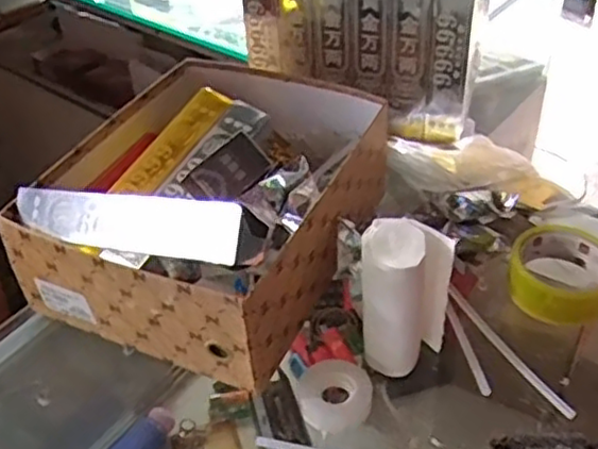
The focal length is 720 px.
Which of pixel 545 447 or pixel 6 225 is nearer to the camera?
pixel 545 447

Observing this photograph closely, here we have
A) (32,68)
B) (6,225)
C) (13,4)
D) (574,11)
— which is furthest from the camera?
(574,11)

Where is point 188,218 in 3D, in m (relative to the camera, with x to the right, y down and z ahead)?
(-0.078, -0.004, 0.510)

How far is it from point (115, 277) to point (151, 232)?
56 mm

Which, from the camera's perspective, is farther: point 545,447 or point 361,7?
point 361,7

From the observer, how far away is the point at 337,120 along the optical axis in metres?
0.734

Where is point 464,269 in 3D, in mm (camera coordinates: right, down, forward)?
(154, 42, 671)

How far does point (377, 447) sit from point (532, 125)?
795 millimetres

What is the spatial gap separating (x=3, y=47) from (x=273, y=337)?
1161mm

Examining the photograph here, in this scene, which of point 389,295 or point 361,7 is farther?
point 361,7

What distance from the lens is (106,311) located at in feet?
1.951

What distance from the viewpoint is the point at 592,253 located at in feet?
2.162

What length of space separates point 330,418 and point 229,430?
284mm

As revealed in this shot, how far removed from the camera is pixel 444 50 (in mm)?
741

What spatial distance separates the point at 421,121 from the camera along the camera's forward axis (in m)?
0.804

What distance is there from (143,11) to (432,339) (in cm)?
99.0

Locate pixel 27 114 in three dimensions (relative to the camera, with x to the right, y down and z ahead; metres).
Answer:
(-0.581, -0.235, 1.544)

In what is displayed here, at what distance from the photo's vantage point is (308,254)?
59.4cm

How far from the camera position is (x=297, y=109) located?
0.746 m

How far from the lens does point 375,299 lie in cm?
54.5

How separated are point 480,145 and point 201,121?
0.972ft

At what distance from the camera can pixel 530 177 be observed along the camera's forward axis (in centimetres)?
73.2

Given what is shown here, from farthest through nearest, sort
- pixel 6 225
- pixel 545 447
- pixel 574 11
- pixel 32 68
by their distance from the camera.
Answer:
pixel 574 11 → pixel 32 68 → pixel 6 225 → pixel 545 447
